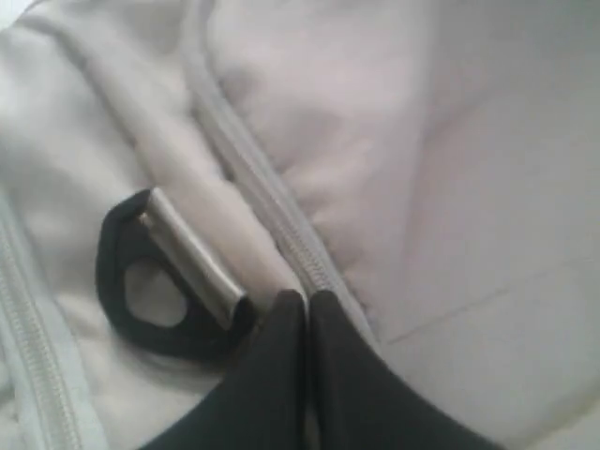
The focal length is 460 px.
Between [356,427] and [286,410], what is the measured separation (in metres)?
0.011

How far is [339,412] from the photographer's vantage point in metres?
0.068

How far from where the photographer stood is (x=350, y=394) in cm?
7.3

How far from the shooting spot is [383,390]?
2.89 inches

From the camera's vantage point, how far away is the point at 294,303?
0.359 ft

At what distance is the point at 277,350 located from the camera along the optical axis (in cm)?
8.8

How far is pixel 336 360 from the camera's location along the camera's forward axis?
8.3 cm

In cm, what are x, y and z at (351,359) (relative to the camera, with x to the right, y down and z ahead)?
(0.9, 2.8, 8.4)

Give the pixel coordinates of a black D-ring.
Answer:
[127,282]

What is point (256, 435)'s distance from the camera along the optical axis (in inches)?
2.43

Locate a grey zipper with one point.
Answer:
(248, 179)

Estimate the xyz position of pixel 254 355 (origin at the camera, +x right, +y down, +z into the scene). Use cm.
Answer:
(-0.8, 2.8, 8.7)

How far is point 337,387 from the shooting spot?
7.5 centimetres
